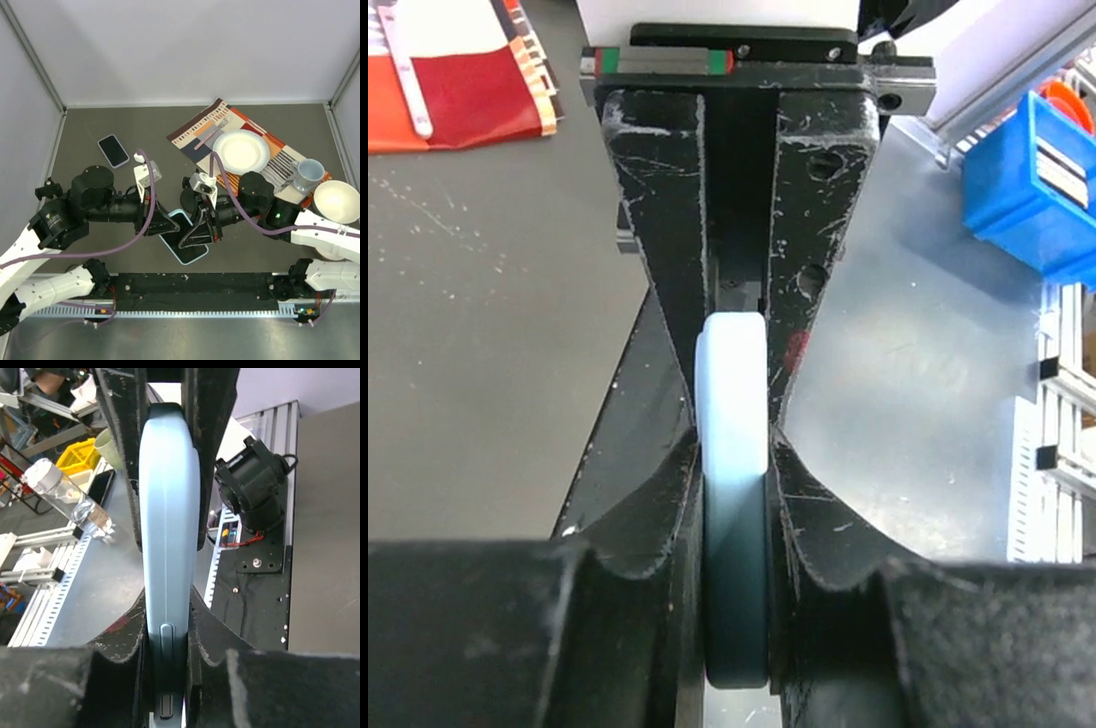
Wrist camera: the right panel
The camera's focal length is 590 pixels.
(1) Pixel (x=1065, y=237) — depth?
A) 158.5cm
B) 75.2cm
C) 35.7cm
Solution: B) 75.2cm
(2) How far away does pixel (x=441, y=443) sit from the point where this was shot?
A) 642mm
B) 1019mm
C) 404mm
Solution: C) 404mm
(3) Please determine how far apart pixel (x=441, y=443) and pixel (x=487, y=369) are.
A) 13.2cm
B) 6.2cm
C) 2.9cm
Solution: B) 6.2cm
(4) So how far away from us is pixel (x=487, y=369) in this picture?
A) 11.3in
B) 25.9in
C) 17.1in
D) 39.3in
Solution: C) 17.1in
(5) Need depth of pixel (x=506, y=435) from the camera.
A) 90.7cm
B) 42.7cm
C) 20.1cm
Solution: B) 42.7cm
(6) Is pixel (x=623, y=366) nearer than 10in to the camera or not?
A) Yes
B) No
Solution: B) No
